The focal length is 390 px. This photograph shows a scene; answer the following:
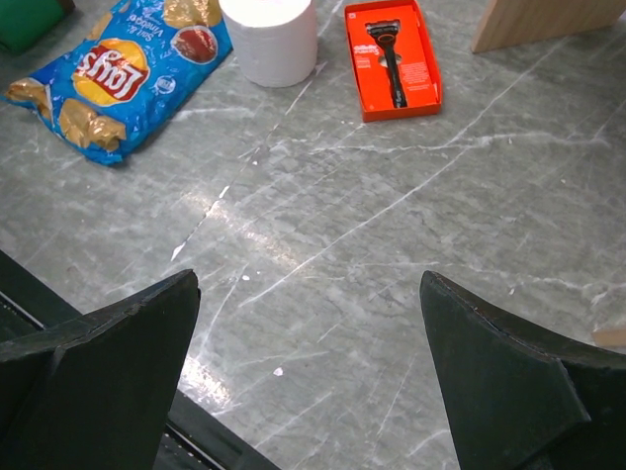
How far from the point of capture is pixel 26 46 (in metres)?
0.550

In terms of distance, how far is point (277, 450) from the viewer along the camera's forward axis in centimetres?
38.3

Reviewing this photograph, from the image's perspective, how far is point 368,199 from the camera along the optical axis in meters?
0.456

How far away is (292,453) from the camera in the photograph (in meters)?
0.381

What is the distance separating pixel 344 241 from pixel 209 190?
175 mm

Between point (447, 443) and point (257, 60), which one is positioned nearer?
point (447, 443)

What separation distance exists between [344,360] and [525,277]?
0.217 m

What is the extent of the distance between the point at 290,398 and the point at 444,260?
0.724ft

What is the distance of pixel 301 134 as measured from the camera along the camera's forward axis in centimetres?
48.6

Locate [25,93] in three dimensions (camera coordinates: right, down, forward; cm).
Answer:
(-35.3, -17.4, 47.9)

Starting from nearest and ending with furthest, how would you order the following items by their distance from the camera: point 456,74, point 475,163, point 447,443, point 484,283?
point 447,443 → point 484,283 → point 475,163 → point 456,74

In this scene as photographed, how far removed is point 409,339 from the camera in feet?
1.333

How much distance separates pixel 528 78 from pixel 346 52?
0.789ft

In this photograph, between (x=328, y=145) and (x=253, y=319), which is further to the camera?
(x=328, y=145)

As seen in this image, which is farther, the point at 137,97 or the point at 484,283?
the point at 137,97

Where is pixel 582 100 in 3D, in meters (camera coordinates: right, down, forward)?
(0.343, -0.171, 0.479)

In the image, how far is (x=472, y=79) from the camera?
1.631 ft

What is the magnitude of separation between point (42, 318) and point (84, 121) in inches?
9.11

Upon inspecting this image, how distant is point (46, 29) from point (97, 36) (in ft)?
0.342

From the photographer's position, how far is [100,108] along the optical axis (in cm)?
47.6

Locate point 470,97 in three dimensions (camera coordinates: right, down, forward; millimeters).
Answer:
(201, -176, 489)

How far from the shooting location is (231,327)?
0.421m

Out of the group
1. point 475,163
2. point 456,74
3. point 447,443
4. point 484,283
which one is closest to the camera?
point 447,443
